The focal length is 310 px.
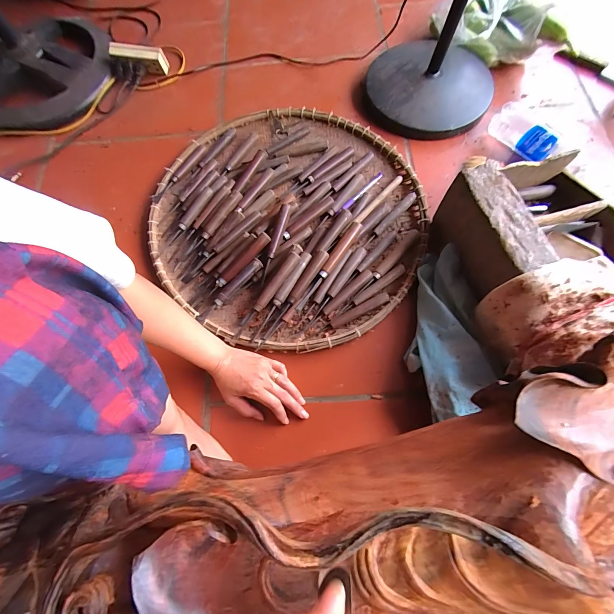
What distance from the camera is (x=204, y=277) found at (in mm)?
567

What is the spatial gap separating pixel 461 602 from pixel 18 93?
1209 millimetres

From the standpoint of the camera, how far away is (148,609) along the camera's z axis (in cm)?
19.3

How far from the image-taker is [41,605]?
0.208 meters

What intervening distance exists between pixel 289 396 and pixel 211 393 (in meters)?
0.137

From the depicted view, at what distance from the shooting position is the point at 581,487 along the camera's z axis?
0.209 m

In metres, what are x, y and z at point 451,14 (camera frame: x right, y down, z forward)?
(0.256, -0.523, 0.550)

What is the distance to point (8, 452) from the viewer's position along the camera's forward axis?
0.379 feet

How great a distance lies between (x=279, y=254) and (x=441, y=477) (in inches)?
16.75

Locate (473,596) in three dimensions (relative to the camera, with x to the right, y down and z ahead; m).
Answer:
(0.104, 0.182, 0.202)

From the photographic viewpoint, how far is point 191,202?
0.607 metres

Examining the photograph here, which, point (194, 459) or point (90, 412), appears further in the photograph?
point (194, 459)

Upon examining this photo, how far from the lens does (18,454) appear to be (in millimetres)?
119

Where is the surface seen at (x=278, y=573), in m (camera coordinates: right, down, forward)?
(-0.020, 0.185, 0.216)

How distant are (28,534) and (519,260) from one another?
2.009ft

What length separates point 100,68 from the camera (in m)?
0.743

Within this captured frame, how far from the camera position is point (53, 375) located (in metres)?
0.143

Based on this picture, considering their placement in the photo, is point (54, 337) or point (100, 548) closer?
point (54, 337)

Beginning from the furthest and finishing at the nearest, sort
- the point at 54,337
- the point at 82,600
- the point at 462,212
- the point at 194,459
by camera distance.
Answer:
the point at 462,212 > the point at 194,459 > the point at 82,600 > the point at 54,337

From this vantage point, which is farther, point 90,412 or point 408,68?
point 408,68

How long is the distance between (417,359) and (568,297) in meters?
0.199

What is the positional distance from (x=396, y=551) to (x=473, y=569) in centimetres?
4.6

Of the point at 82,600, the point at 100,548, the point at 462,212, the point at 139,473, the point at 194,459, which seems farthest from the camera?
the point at 462,212
